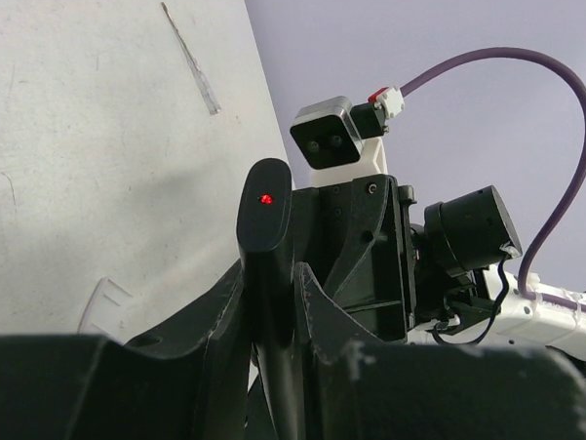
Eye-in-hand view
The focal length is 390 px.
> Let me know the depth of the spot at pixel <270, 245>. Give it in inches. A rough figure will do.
4
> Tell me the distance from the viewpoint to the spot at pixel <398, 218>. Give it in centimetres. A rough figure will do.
23
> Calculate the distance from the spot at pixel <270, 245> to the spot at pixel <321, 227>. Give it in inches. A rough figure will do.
6
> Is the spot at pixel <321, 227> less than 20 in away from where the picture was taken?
yes
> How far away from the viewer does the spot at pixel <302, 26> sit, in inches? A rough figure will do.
28
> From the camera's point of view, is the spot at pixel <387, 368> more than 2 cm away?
yes
